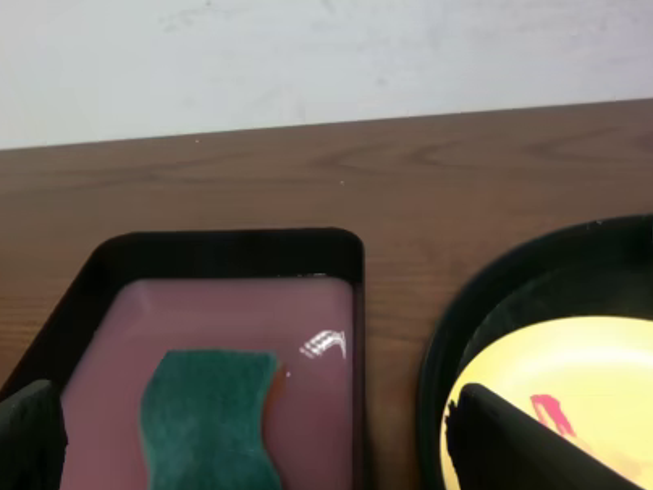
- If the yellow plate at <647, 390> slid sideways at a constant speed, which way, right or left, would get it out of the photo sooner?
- right
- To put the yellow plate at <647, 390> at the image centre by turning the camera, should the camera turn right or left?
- right
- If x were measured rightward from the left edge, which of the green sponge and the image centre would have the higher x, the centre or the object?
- the centre
